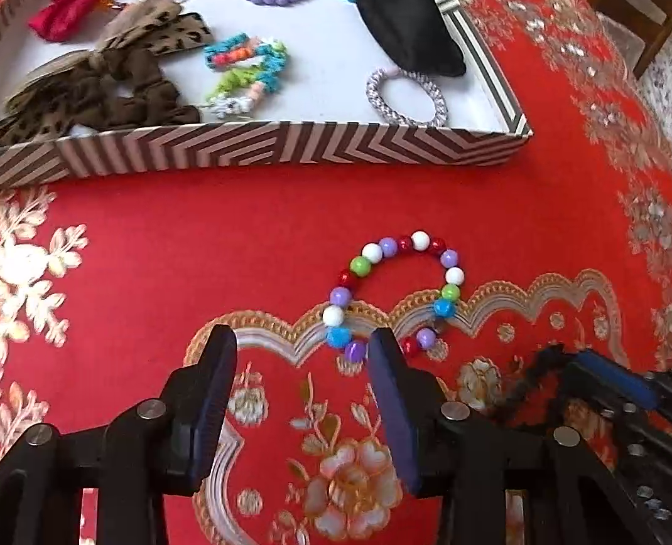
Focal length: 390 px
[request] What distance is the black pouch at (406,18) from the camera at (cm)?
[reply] Roughly 20.8 cm.
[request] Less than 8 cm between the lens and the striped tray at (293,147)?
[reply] Nope.
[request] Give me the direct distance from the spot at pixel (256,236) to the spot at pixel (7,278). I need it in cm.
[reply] Roughly 12.8 cm.
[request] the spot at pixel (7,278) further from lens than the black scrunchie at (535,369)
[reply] Nope.
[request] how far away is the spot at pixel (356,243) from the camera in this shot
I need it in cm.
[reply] Roughly 18.7 cm.
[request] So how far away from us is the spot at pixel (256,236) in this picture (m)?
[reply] Roughly 0.176 m.
